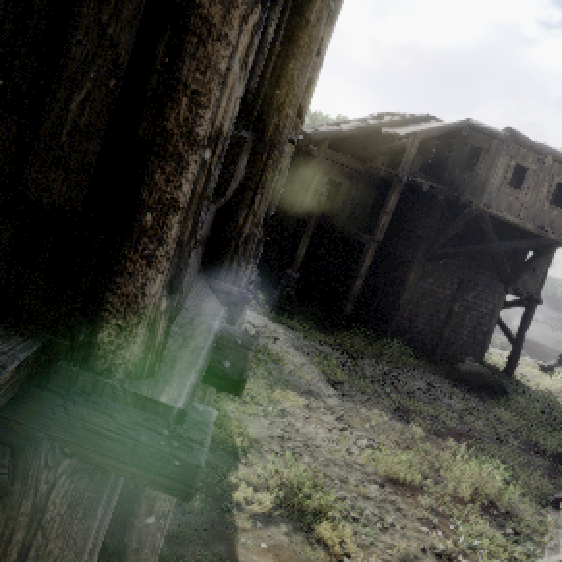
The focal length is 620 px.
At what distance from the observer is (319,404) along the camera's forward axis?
15.1 metres

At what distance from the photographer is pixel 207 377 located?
10.3 feet

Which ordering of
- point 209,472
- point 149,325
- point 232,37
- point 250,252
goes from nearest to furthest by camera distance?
1. point 232,37
2. point 149,325
3. point 250,252
4. point 209,472

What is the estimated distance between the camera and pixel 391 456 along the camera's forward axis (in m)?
12.9

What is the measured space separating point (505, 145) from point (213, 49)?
22994mm

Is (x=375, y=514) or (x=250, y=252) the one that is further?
(x=375, y=514)

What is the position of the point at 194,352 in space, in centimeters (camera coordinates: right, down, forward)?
(-38, 30, 268)

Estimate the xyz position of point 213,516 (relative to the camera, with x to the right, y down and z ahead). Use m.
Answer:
(-0.97, 3.34, 9.10)

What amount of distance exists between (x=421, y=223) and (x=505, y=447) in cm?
1076

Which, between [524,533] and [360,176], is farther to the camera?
[360,176]

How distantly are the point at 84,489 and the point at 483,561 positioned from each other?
33.9ft

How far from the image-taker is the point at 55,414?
2.11m

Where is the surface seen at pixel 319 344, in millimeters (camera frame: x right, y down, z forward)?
(1276, 2070, 20926)

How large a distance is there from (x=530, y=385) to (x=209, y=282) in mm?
27587

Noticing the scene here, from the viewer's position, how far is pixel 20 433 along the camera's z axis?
2164 millimetres

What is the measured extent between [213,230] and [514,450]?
16099 millimetres

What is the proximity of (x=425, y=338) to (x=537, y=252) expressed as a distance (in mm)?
5924

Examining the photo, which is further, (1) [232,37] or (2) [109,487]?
(2) [109,487]

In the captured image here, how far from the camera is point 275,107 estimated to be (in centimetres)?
410

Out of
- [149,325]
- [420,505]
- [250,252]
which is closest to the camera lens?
[149,325]

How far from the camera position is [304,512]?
10.2 meters

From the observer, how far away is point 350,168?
27.3 metres

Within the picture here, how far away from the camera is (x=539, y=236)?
25950 millimetres
